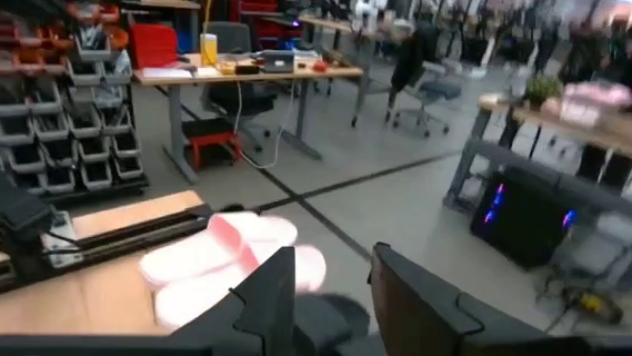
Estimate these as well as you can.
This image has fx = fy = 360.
distance left right from fingers to the slides located at column 223, row 264?
Left by 11.9 centimetres

Measure how far the slides located at column 223, row 264 sits above or below the gripper's centerline in the wrist view.
Down by 21.8 centimetres

How far does the TCP still need to travel forward to reach the level of the slides located at column 223, row 264?
36.2 centimetres

